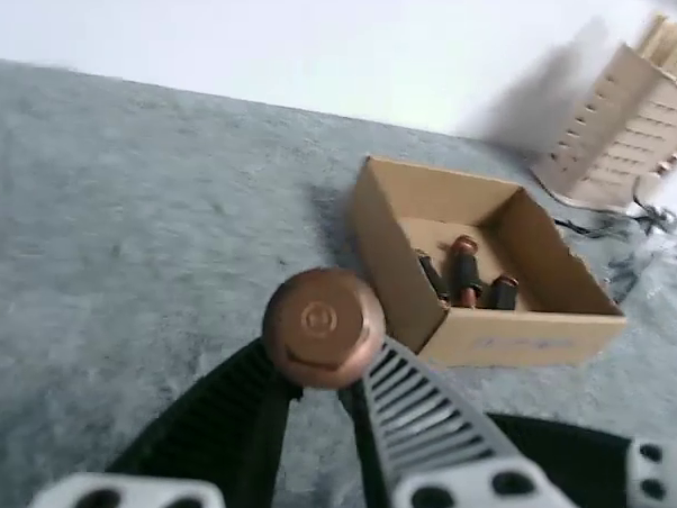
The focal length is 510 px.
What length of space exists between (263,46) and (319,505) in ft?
1.219

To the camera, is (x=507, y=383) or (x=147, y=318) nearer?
(x=147, y=318)

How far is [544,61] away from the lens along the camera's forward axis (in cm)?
56.0

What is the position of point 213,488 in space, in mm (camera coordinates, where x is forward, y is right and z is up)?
(77, -19, -35)

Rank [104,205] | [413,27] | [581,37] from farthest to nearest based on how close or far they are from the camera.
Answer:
[581,37]
[413,27]
[104,205]

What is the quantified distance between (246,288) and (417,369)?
20.5 centimetres

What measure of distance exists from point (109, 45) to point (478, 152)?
40.1 cm

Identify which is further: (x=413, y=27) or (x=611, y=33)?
(x=611, y=33)

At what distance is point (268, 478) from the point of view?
0.093 meters

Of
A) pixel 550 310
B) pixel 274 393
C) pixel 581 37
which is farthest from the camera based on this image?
pixel 581 37

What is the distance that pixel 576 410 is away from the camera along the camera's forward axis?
12.71 inches

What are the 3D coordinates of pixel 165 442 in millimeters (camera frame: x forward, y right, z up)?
(90, -30, -33)

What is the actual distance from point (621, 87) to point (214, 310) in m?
0.468

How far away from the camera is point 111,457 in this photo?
0.202 meters

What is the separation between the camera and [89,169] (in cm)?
32.8

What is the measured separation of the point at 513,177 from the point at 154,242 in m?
0.426

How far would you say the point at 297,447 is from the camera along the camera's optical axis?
0.233 meters

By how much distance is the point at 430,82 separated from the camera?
52.9 centimetres

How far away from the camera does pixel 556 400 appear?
323mm

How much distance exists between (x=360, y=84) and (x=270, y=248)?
0.247 metres

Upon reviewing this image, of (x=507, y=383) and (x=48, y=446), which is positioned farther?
(x=507, y=383)

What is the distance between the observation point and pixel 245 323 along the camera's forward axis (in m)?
0.276

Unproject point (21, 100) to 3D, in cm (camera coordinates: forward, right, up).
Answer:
(35.7, -22.2, 10.8)
